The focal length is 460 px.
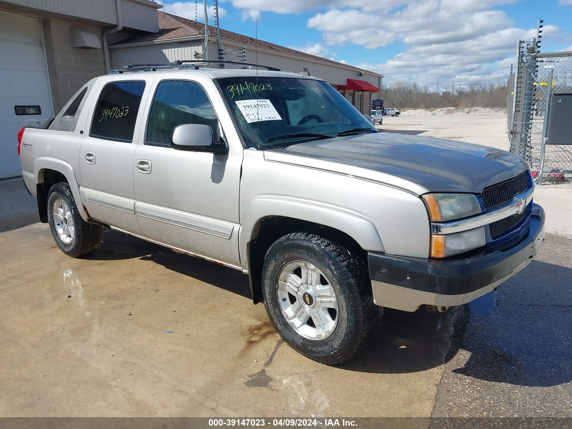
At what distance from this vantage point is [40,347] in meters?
3.35

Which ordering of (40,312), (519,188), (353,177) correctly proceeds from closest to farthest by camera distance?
(353,177), (519,188), (40,312)

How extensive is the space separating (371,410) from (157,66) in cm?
343

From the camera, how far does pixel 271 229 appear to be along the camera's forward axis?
336 cm

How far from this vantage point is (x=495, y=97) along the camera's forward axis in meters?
74.8

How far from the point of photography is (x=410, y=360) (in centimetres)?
314

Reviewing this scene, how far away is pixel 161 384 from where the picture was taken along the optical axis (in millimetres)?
2896

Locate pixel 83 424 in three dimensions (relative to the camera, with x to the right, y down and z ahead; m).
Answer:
(-1.13, 1.18, 2.55)

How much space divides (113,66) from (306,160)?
1292 cm

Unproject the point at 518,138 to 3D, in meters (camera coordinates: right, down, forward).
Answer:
(5.37, -1.75, 10.50)

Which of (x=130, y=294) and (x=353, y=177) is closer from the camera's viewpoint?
(x=353, y=177)

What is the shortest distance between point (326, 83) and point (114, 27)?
1099cm

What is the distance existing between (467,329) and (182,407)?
220cm

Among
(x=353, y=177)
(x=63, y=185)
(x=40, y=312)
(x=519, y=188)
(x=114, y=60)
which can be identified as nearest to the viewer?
(x=353, y=177)

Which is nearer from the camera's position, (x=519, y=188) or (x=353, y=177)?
(x=353, y=177)

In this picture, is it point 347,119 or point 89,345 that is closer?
point 89,345

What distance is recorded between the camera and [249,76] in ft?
12.6

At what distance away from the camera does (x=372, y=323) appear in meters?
2.83

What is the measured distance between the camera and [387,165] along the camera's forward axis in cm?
280

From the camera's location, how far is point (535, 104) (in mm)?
9531

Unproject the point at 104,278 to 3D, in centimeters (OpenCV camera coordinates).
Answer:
(-186, 65, 466)

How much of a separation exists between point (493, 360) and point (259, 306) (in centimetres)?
189

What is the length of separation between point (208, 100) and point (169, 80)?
564mm
